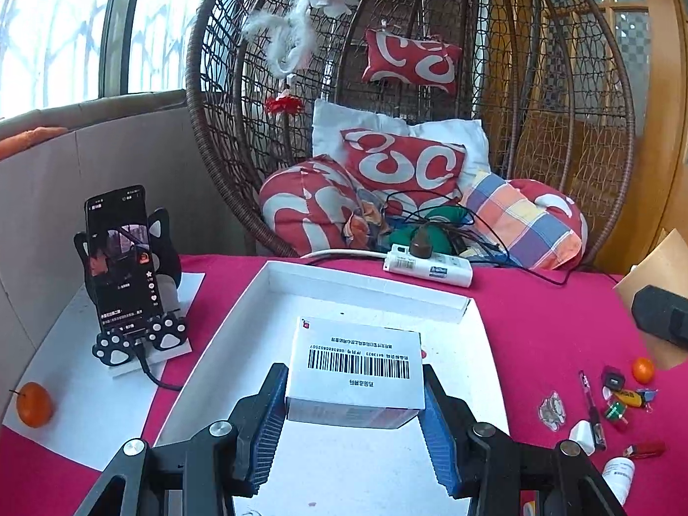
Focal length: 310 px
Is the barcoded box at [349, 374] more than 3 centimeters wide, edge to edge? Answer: yes
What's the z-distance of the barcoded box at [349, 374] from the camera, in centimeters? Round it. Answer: roughly 10 centimeters
